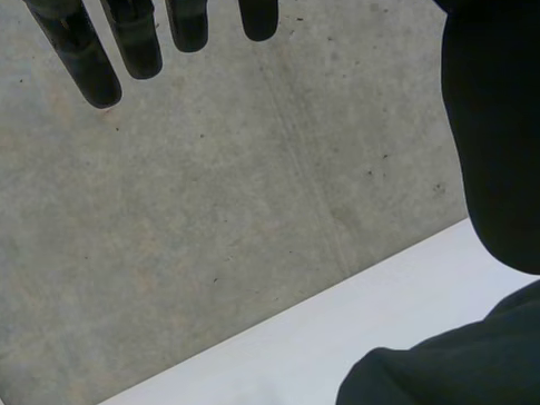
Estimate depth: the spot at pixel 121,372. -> 69.2 cm
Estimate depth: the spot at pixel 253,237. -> 71.3 cm
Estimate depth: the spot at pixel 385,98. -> 73.3 cm
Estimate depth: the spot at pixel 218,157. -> 68.3 cm
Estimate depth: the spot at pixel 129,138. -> 64.9 cm
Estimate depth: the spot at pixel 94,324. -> 67.4 cm
